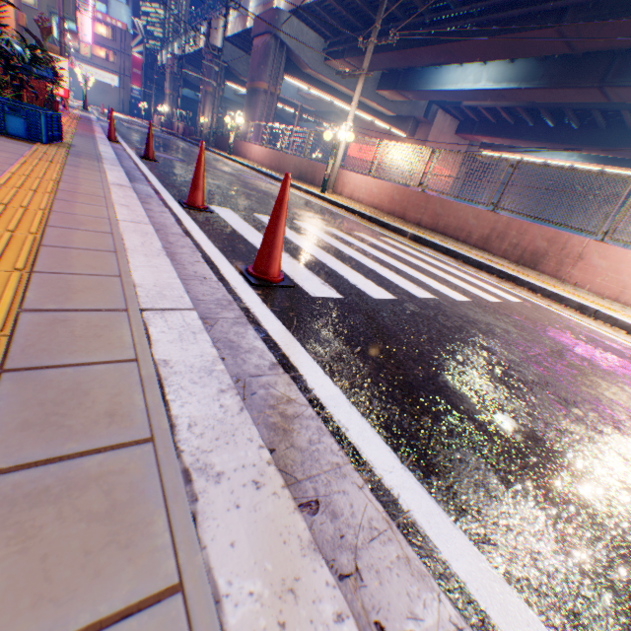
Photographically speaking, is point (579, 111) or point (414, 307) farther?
point (579, 111)

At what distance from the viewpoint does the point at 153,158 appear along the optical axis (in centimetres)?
777

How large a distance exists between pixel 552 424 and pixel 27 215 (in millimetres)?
3364

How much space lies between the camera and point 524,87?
57.6 ft

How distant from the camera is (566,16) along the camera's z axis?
1159cm

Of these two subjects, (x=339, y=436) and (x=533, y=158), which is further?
(x=533, y=158)

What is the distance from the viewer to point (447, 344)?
2.51 metres

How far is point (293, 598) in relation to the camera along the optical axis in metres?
0.59

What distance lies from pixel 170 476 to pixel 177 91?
205 feet

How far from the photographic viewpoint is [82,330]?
3.62ft

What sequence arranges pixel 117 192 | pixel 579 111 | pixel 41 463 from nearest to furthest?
pixel 41 463
pixel 117 192
pixel 579 111

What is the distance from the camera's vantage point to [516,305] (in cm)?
463

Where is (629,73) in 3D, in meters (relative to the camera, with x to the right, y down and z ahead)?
(14.07, -10.84, 14.13)

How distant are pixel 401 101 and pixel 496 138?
10006mm

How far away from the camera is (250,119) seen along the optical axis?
2419 centimetres

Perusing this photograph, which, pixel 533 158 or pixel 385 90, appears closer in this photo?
pixel 385 90

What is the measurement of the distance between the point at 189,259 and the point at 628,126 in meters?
31.9

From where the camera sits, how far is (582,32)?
1161cm

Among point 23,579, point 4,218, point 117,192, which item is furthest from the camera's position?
point 117,192

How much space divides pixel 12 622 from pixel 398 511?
96 centimetres

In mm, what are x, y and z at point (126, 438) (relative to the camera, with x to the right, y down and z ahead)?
(-472, 307, 789)

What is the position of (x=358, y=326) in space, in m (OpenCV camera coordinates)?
(0.32, 0.08, 2.33)

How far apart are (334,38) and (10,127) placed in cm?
2494
